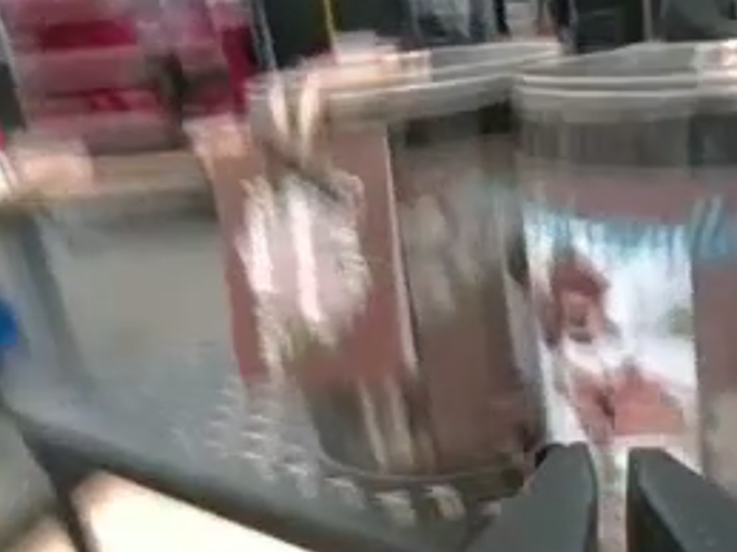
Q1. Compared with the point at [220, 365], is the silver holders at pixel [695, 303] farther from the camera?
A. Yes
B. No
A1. B

